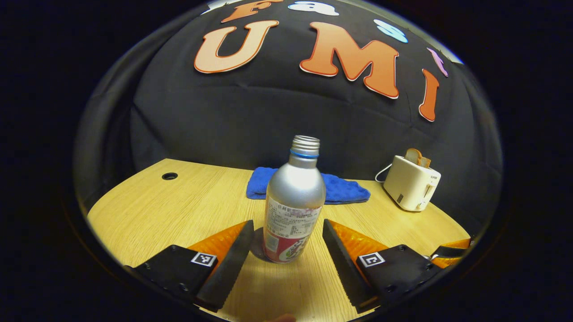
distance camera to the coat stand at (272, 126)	not visible
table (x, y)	(192, 201)
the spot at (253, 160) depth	46 cm
